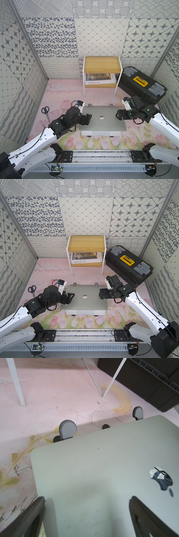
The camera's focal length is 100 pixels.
The 3D distance between the surface at (63, 375) and the surface at (165, 513) comes to 0.459 m.
The 3D distance between the surface at (98, 390) and the surface at (176, 454) comes to 0.335 m.
The 3D distance between the surface at (139, 448) and the surface at (95, 521) comes to 0.127 m.
